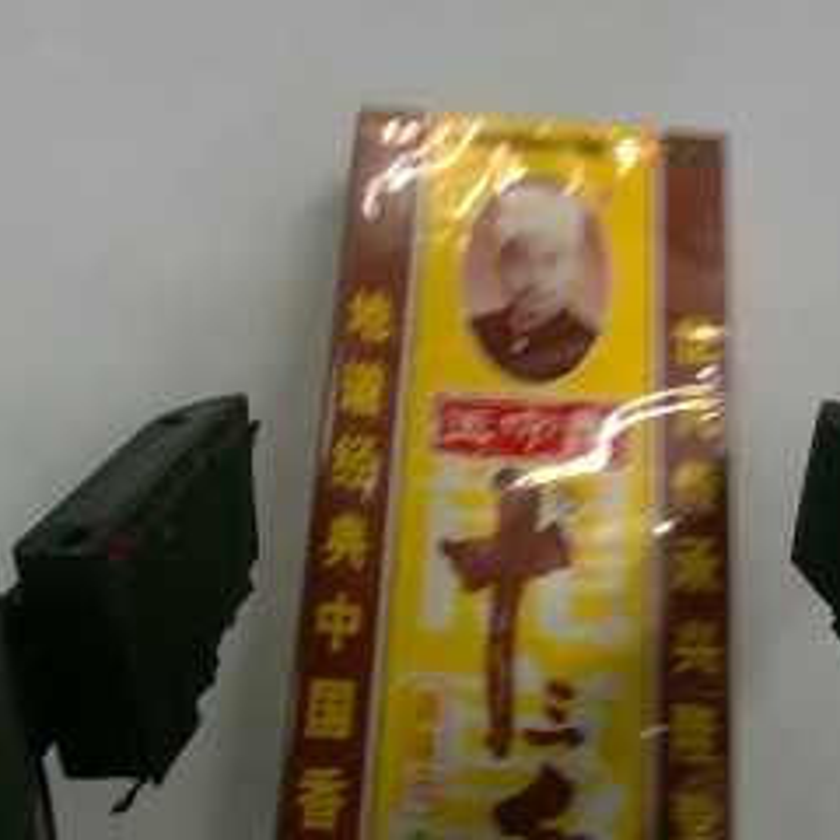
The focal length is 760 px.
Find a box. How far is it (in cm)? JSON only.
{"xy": [512, 708], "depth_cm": 9.8}
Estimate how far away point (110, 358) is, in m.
0.133
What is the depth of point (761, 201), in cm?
14.3
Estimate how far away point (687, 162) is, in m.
0.118
